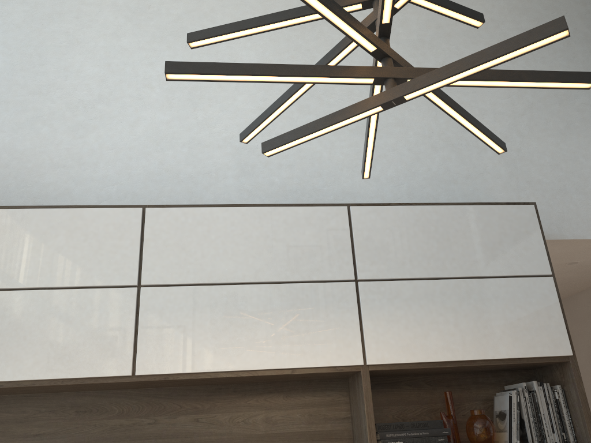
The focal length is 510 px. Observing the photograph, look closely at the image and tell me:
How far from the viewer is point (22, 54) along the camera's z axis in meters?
3.13

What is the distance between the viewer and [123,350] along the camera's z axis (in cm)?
219

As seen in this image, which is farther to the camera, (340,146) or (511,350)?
(340,146)

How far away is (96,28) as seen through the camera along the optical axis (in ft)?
10.7

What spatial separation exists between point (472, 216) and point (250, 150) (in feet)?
4.28

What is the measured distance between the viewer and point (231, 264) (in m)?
2.39

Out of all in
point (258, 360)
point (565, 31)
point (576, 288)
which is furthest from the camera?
point (576, 288)

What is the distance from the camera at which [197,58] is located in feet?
10.7

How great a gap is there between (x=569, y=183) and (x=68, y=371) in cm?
298

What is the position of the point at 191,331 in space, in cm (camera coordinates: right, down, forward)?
(-46, 48, 225)

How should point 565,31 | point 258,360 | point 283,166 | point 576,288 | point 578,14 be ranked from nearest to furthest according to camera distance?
1. point 565,31
2. point 258,360
3. point 283,166
4. point 578,14
5. point 576,288

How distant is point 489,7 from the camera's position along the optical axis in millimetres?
3701

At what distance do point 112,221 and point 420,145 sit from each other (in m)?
1.87

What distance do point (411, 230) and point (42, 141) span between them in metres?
2.11

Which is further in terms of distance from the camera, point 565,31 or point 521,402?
point 521,402

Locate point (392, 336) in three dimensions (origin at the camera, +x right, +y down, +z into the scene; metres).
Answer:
(0.44, 0.52, 2.33)

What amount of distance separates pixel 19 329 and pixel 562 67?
144 inches

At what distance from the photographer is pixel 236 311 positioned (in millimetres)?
2304

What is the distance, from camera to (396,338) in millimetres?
2332

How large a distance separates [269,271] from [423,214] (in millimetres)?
843

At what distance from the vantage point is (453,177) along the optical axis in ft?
10.2

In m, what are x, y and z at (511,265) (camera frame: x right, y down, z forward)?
(1.07, 0.22, 2.54)
